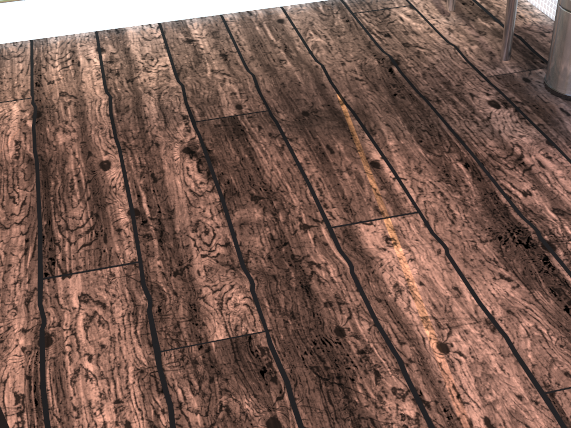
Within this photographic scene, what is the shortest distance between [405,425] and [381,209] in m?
0.64

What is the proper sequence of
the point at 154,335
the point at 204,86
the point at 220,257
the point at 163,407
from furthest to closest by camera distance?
the point at 204,86, the point at 220,257, the point at 154,335, the point at 163,407

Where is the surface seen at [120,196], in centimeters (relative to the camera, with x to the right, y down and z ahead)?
(-40, -4, 213)

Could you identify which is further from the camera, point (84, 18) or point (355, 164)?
point (84, 18)

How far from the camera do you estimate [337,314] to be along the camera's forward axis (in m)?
1.75

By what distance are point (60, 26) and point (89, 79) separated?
38 centimetres

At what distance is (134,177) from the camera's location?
86.6 inches

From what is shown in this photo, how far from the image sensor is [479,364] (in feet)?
5.30

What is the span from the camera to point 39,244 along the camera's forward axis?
1986 mm

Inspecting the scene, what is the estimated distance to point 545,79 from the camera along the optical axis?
2492 mm

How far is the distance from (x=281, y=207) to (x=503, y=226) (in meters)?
0.50

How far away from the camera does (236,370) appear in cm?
164

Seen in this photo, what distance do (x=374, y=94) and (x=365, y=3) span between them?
695 mm

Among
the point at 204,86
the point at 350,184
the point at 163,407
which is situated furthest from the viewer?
the point at 204,86

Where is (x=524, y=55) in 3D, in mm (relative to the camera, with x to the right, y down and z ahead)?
(720, -477, 2669)

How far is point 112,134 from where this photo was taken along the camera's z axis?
7.82ft

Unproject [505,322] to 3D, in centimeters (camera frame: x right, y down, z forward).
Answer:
(42, 21, 170)

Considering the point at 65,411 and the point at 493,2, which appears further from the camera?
the point at 493,2

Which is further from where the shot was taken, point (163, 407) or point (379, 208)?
point (379, 208)

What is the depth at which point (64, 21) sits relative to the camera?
2938 millimetres

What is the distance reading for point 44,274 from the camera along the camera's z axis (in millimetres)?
1896

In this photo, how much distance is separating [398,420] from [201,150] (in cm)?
102

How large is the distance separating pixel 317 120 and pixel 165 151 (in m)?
0.42
